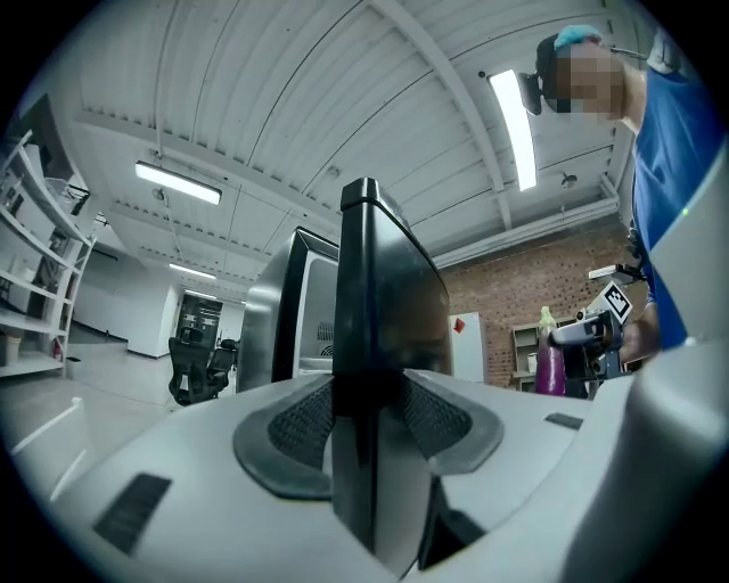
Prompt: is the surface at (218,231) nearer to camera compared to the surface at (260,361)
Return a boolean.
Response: false

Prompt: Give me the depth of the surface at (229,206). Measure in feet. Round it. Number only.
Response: 7

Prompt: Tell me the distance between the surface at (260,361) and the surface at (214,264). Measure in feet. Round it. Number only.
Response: 16

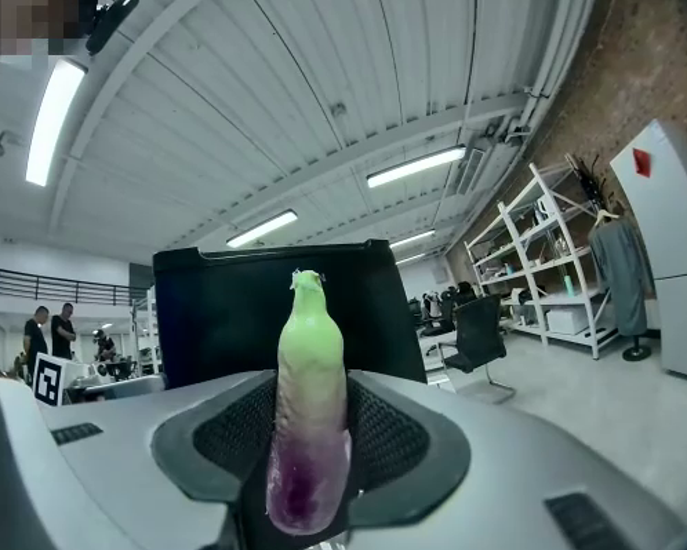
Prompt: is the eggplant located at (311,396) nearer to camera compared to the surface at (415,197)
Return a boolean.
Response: true

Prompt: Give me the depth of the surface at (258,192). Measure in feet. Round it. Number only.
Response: 8

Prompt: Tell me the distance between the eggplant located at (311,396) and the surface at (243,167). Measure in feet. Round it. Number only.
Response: 8

